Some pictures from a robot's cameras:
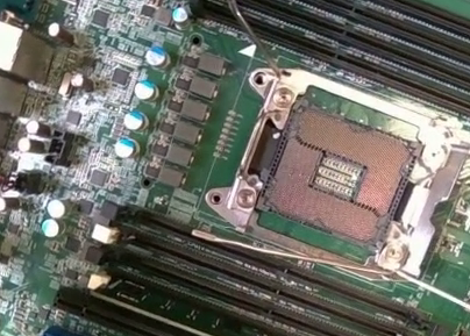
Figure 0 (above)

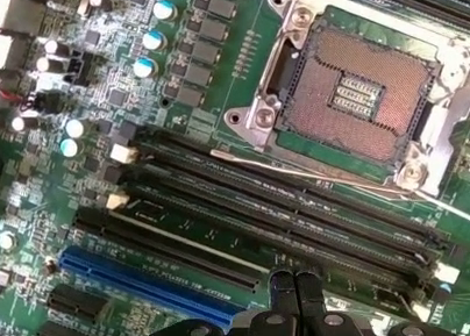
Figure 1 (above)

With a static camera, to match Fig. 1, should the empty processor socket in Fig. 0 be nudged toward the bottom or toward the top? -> Toward the top.
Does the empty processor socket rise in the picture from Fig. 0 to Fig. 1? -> Yes.
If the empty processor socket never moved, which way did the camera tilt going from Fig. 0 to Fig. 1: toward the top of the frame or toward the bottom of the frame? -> Toward the bottom of the frame.
